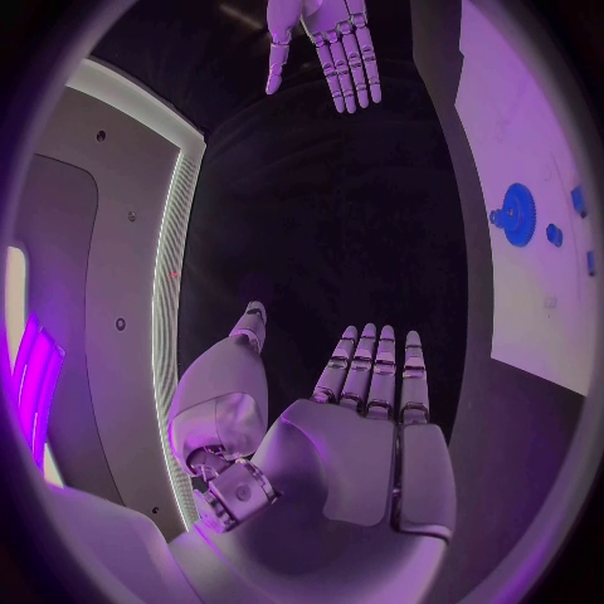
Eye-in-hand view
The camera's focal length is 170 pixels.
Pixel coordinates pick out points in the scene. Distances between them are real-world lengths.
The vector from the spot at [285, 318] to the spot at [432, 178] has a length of 754 mm.
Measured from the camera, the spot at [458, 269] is 444 mm away.
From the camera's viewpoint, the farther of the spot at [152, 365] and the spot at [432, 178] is the spot at [152, 365].
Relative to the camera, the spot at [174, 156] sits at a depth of 942 mm.
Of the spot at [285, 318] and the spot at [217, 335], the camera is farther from the spot at [217, 335].
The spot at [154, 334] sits 1016 mm from the camera.
